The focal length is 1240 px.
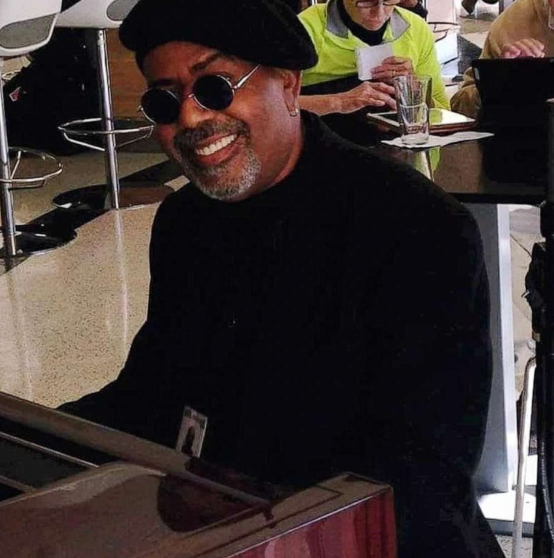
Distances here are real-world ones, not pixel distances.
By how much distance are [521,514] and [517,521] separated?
0.03 meters

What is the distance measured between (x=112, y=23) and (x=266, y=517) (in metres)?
4.03

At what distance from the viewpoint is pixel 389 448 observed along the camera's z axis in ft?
4.31

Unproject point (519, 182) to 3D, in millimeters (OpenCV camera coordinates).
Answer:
(413, -165, 2100)

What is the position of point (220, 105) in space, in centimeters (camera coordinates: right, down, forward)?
(-6, -20, 142)

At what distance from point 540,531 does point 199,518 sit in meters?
0.70

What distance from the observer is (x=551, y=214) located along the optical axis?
1.34 metres

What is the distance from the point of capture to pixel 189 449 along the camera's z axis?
1.43 meters

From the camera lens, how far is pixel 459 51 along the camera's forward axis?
8131 mm

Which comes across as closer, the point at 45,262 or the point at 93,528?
the point at 93,528

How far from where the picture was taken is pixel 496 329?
97.6 inches

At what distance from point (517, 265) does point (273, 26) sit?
9.01 feet

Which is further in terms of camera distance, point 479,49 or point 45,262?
point 479,49

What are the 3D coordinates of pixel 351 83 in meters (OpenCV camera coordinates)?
(0.19, -0.51, 3.20)

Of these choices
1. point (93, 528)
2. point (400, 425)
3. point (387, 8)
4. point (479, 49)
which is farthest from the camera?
point (479, 49)

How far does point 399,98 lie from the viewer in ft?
8.06

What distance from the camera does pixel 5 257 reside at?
14.0 ft

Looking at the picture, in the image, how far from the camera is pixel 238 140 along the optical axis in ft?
4.80

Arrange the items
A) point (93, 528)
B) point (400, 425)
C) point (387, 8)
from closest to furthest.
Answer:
1. point (93, 528)
2. point (400, 425)
3. point (387, 8)

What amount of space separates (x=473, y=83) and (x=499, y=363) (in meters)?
0.79

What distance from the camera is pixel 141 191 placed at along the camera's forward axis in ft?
16.7

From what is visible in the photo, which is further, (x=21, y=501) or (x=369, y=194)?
(x=369, y=194)

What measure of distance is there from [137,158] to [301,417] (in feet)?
14.7
